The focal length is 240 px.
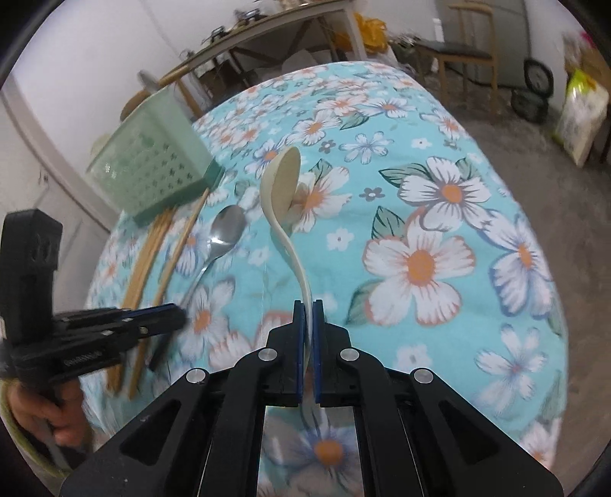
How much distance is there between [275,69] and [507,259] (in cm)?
161.4

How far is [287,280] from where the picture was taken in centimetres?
14.8

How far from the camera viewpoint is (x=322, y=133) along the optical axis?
0.228 meters

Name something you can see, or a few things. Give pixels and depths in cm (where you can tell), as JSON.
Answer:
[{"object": "turquoise floral cloth", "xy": [439, 213], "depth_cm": 13.4}, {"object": "side table", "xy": [270, 21]}, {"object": "cream plastic ladle spoon", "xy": [282, 179], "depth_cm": 16.5}]

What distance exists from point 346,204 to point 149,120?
8.64 inches

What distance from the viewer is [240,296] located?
0.154 m

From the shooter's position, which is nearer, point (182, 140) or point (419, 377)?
point (419, 377)

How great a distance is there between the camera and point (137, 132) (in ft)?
0.595

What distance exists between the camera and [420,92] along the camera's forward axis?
9.57 inches

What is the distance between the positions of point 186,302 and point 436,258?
18.6 cm

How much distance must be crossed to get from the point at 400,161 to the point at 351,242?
84 mm

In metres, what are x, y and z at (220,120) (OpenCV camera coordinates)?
(-0.192, -0.274, 0.413)

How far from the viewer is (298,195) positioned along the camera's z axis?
19.0 centimetres

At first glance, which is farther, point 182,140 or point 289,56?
point 289,56

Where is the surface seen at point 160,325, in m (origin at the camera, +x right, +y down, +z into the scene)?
(-0.112, 0.054, 0.141)

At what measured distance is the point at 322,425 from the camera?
93 mm

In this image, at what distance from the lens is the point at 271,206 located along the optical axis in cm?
16.1

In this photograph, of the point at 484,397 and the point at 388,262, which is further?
the point at 388,262
